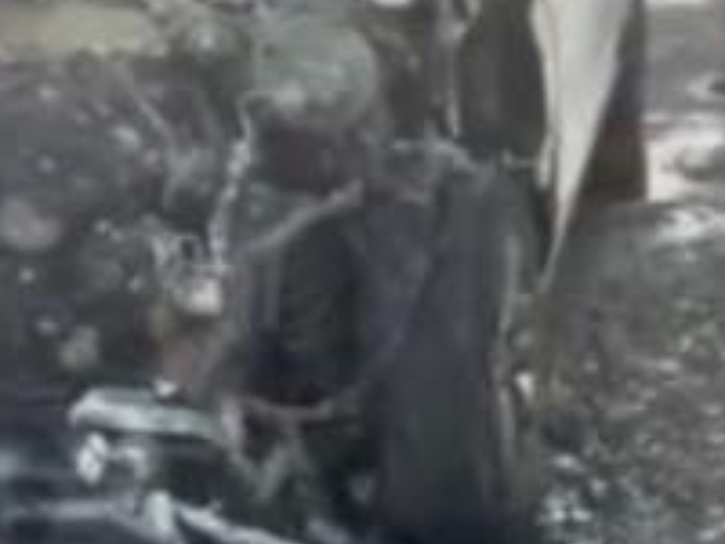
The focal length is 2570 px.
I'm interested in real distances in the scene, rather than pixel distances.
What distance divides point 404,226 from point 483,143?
751 millimetres

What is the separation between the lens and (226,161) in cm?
495

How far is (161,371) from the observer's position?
4.75 meters

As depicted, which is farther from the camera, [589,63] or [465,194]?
[589,63]

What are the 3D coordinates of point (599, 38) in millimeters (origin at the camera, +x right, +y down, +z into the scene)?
(648, -640, 7009)

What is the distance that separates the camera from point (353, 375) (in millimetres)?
4936

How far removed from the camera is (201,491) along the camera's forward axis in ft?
15.2

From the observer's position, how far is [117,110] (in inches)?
197

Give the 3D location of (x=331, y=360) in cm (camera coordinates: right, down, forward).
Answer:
(-6, 17, 495)

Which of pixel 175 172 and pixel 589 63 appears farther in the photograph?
pixel 589 63

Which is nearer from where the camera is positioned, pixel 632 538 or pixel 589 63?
pixel 632 538

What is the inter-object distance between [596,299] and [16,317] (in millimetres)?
2644

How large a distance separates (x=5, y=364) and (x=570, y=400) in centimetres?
182

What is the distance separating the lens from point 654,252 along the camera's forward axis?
758cm

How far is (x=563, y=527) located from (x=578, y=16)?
1.62 m

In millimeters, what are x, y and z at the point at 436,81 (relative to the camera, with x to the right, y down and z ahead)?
(152, -391, 5284)

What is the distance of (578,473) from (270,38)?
1.26m

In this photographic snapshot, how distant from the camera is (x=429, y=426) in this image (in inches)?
190

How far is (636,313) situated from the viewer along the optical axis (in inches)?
274

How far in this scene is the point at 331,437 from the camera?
4.92m

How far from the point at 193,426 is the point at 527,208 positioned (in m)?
1.23
